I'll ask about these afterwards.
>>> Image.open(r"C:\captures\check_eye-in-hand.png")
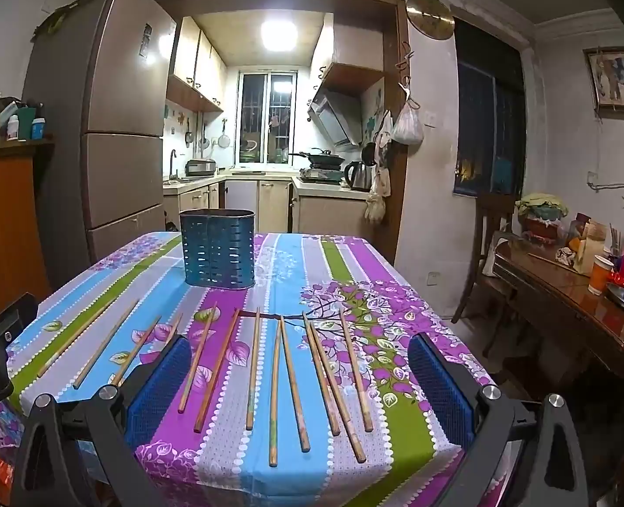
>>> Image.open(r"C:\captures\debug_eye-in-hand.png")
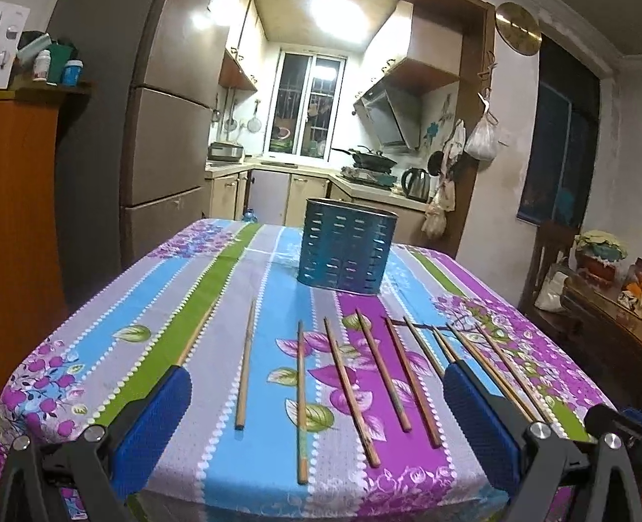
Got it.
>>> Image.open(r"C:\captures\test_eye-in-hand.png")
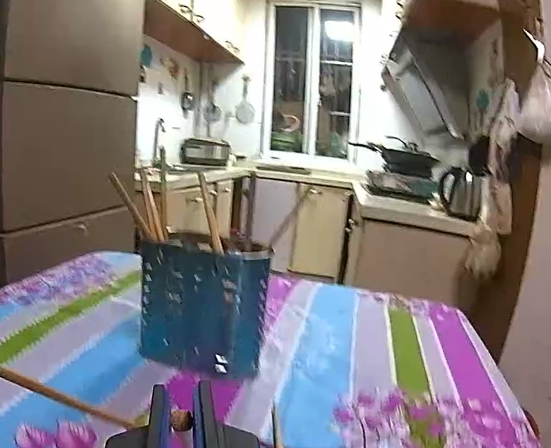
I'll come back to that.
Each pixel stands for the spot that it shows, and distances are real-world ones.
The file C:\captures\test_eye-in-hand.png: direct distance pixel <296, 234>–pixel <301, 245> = 0.09 m.
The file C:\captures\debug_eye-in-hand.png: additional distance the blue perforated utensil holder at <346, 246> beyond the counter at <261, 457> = 0.30 m.
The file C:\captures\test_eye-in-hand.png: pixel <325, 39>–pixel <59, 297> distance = 3.43 m.
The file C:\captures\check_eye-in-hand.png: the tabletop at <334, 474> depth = 0.17 m.
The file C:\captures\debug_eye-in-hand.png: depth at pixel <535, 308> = 1.57 m.
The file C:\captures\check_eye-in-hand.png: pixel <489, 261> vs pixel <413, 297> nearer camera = Pixel <413, 297>.
